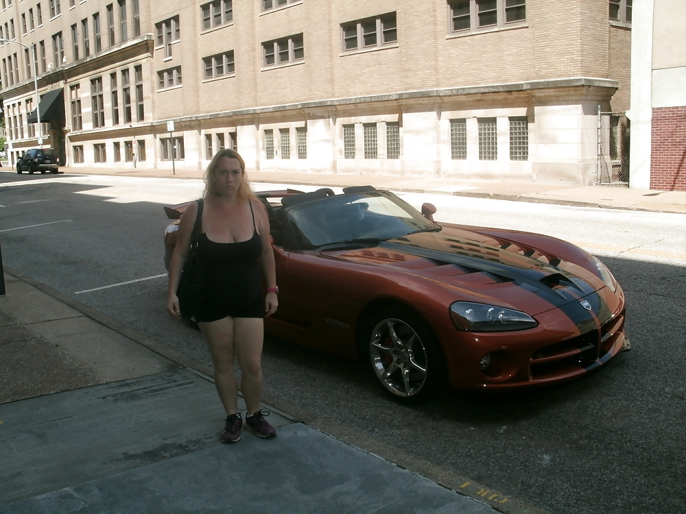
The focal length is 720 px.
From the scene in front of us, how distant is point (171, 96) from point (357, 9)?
19.1 meters

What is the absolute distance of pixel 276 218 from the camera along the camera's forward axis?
19.9ft

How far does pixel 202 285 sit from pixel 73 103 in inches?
2479

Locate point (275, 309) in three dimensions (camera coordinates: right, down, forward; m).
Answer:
(-0.40, 0.31, 4.27)

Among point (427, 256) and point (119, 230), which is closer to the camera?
point (427, 256)

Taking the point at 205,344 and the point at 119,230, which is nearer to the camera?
the point at 205,344

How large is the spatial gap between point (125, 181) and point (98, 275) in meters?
25.5

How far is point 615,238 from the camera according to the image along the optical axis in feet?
36.6

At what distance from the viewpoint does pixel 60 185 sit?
32.8 m

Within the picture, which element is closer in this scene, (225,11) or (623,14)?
(623,14)

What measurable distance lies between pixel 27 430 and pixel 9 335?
106 inches

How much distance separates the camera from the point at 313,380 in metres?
5.42

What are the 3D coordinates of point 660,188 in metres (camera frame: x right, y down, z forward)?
(8.88, -1.93, 20.11)

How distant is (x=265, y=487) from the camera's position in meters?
3.55

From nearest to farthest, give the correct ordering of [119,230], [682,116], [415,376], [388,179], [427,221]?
[415,376] < [427,221] < [119,230] < [682,116] < [388,179]

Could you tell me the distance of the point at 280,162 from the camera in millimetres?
36219

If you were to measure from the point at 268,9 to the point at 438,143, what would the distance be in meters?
14.3

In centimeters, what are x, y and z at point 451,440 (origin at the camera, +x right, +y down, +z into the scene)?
(64, 108, 423)

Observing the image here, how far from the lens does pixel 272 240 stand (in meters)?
5.96

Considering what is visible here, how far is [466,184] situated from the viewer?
2430 cm

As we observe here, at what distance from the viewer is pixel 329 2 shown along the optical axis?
3158 centimetres

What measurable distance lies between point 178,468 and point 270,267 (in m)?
1.23

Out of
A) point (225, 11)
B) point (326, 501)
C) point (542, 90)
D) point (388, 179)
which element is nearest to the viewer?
point (326, 501)
